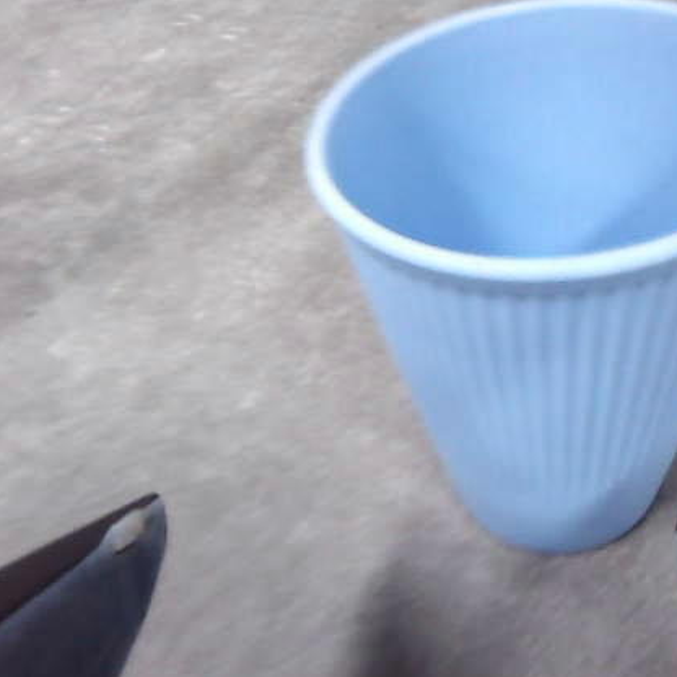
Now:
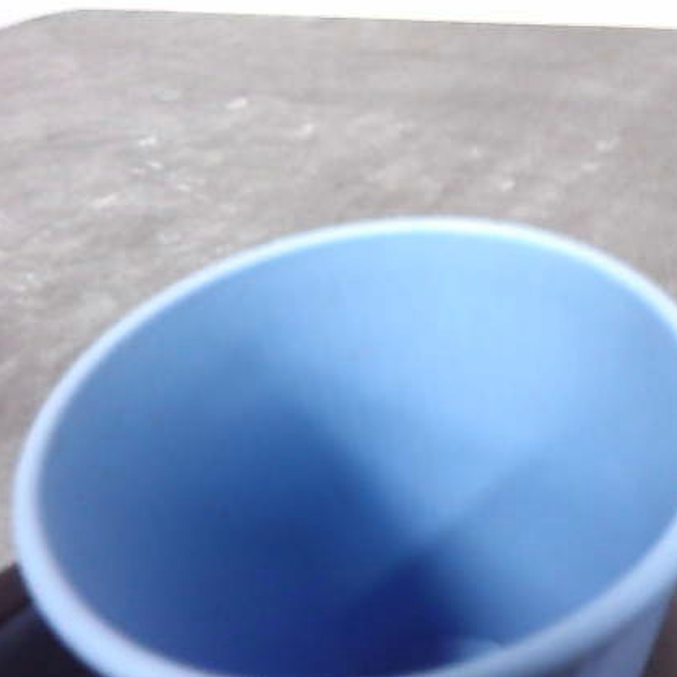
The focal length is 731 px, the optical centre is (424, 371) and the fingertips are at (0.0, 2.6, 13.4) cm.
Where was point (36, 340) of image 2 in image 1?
[129, 182]
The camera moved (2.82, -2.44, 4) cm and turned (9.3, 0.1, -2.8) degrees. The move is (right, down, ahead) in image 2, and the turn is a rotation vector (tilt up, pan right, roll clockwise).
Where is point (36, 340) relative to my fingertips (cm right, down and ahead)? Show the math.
Same point in image 1: (129, 182)
Lens distortion: small
Corrected for the turn = (129, 182) rotated by (-9.3, -0.1, 2.8) degrees = (143, 291)
Parallax in x = 143 - 36 = 107 px
Pixels from centre = 143 - 424 = -281 px
Depth = (focal length × move right - pixels from centre × move ahead) / parallax = (731 × 2.82 - (-281) × 4) / 107 = (2061.42 - (-1124)) / 107 = 3185.42 / 107 = 29.8 cm
Right of the camera ≈ -15.7 cm
Down from the camera ≈ -1.3 cm
From the fingertips = (right, down, depth) - fingertips = (-15.7, -1.3, 29.8) - (0.0, 2.6, 13.4) = (-15.7, -3.9, 16.4) cm
Is that point where the fingertips would close? no
